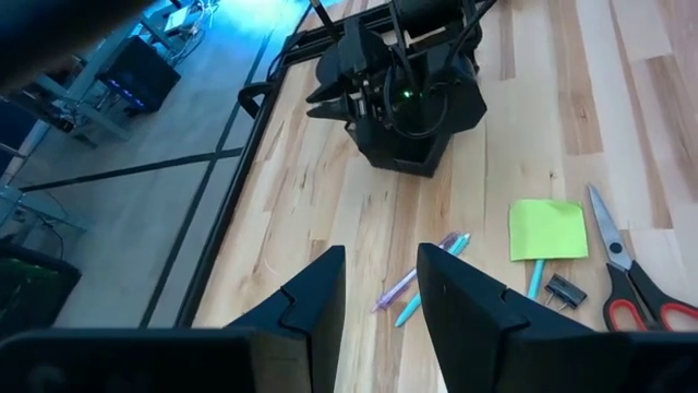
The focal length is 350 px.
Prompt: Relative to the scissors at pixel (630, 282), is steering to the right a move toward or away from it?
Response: toward

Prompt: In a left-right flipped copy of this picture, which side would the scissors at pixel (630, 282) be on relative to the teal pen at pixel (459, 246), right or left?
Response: left

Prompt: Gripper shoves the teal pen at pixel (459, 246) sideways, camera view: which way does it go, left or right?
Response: right

